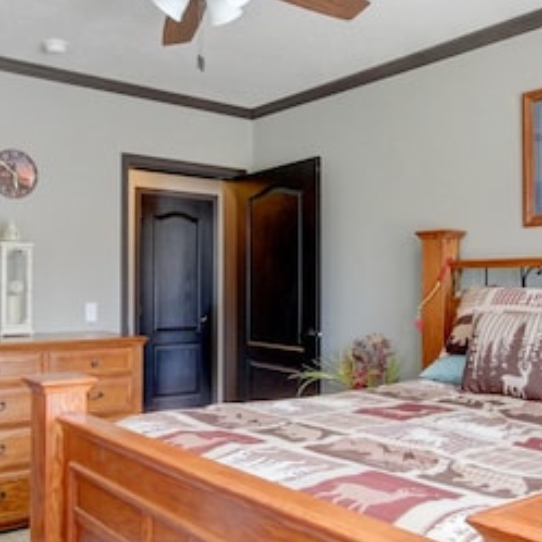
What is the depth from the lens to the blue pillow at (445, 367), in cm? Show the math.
Edges: (418, 375), (463, 375)
Physical size parallel to the image plane ≈ 19.8 cm
Apparent size = 463 - 418 = 45 px
Focal length ≈ 650 px
Distance = focal length × physical size / apparent size = 650 × 19.8 / 45 = 286.0 cm
